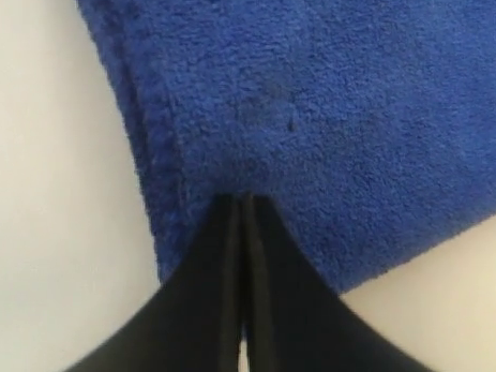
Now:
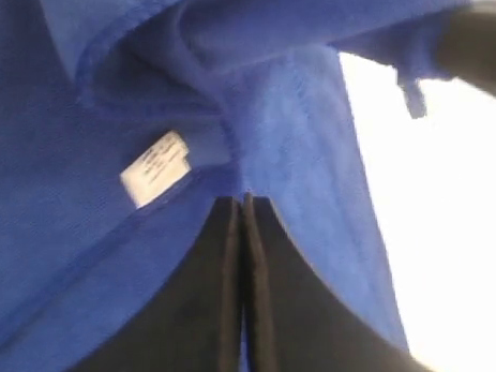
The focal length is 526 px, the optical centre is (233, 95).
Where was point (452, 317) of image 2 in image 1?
out of view
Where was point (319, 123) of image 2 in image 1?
out of view
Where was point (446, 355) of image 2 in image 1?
out of view
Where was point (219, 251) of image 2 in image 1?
on the gripper
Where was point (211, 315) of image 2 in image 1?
on the gripper
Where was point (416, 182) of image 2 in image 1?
out of view
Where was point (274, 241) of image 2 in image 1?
on the gripper
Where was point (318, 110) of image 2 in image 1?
out of view
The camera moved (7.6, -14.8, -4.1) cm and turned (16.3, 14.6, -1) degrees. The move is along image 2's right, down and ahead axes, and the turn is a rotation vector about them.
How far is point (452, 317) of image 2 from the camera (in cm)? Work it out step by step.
In image 1: out of view, so can't triangulate
Depth by eye ~ 35.5 cm
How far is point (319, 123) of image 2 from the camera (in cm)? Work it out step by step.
In image 1: out of view, so can't triangulate
Depth by eye ~ 26.8 cm
